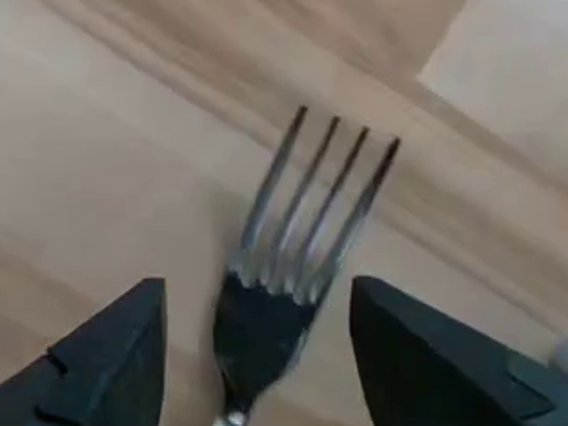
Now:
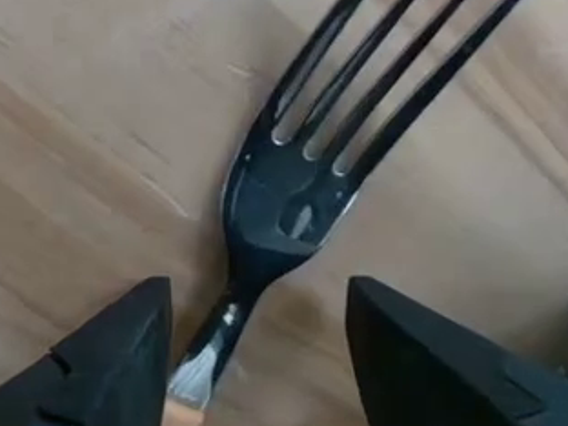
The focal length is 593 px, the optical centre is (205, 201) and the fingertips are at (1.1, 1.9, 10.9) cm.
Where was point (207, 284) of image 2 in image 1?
[210, 400]
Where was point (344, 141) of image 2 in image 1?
[298, 273]
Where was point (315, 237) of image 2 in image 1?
[289, 353]
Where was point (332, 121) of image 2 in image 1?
[284, 259]
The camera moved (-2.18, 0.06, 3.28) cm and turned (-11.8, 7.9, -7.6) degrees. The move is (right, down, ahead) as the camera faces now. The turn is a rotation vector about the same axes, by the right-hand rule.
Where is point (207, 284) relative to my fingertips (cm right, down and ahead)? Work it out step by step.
Same point in image 1: (210, 400)
Lens distortion: small
With the camera's turn undone = (210, 400) rotated by (11.8, -7.9, 7.6) degrees = (112, 266)
Disparity in x = 112 − 207 = -95 px
Pixels from centre = 112 − 205 = -93 px
Depth = (focal length × move right − pixels from centre × move ahead) / disparity = (593 × (-2.18) − (-93) × 3.28) / (-95) = (-1292.74 − (-305.04)) / (-95) = -987.7 / (-95) = 10.4 cm
Right of the camera = (x − centre x) × depth / focal length = (207 − 205) × 10.4 / 593 = 0.0 cm
Down from the camera = (y − centre y) × depth / focal length = (284 − 201) × 10.4 / 593 = 1.5 cm
Offset = (right, down, depth) − fingertips = (0.0, 1.5, 10.4) − (1.1, 1.9, 10.9) = (-1.1, -0.4, -0.5) cm
If I closed now, would that point be between the fingertips? yes
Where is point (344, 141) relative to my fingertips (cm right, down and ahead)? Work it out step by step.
Same point in image 1: (298, 273)
Lens distortion: small
With the camera's turn undone = (298, 273) rotated by (11.8, -7.9, 7.6) degrees = (213, 157)
Disparity in x = 213 − 344 = -131 px
Pixels from centre = 213 − 205 = 8 px
Depth = (focal length × move right − pixels from centre × move ahead) / disparity = (593 × (-2.18) − 8 × 3.28) / (-131) = (-1292.74 − 26.24) / (-131) = -1318.98 / (-131) = 10.1 cm
Right of the camera = (x − centre x) × depth / focal length = (344 − 205) × 10.1 / 593 = 2.4 cm
Down from the camera = (y − centre y) × depth / focal length = (141 − 201) × 10.1 / 593 = -1.0 cm
Offset = (right, down, depth) − fingertips = (2.4, -1.0, 10.1) − (1.1, 1.9, 10.9) = (1.3, -2.9, -0.8) cm
If I closed now, would that point be between the fingertips? no
